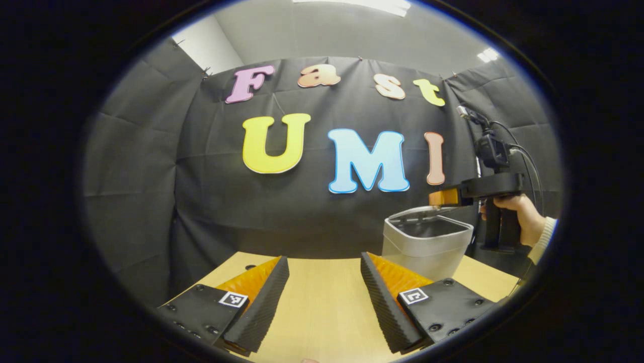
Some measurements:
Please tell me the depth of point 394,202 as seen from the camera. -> It's roughly 74.4 centimeters from the lens.
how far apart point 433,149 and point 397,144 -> I get 28.3 centimeters.
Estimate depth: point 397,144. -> About 76.8 centimeters.
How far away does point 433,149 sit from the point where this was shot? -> I'd estimate 78.9 centimeters.
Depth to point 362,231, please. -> Depth: 72.8 centimeters.
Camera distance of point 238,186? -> Its depth is about 72.6 centimeters.
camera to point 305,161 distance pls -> Approximately 74.9 centimeters.
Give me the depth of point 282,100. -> I'd say 78.7 centimeters.
